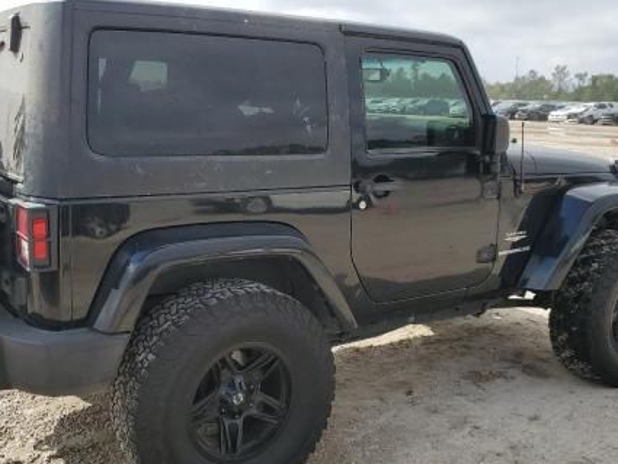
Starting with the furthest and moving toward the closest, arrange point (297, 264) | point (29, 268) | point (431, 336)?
point (431, 336) > point (297, 264) > point (29, 268)

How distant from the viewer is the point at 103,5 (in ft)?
8.72

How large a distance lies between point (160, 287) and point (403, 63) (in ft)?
5.45

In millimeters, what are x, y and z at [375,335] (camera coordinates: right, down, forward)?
(342, 530, 3699)

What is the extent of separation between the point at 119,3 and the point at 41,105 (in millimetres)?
481

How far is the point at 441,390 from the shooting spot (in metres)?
4.26

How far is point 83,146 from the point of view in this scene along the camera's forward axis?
2596 mm

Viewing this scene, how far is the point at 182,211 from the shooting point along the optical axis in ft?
9.22

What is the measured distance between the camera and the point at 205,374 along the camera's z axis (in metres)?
2.79

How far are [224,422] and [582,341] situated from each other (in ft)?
7.45

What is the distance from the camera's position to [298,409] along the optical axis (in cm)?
302

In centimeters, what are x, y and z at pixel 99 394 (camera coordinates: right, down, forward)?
(-114, 89, 388)

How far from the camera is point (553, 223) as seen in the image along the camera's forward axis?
426cm

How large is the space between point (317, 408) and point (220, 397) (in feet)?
1.45

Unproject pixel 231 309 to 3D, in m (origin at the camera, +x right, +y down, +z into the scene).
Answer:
(-0.30, 0.30, 2.77)

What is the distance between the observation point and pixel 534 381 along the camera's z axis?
442 cm

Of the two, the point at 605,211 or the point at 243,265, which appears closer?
the point at 243,265

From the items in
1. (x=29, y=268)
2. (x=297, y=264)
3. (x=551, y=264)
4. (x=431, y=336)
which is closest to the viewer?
(x=29, y=268)

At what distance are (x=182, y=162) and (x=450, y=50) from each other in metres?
1.72

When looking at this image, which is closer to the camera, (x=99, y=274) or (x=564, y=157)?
(x=99, y=274)

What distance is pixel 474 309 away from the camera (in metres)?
4.16

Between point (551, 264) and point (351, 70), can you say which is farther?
point (551, 264)

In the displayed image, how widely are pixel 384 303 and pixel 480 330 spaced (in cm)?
196
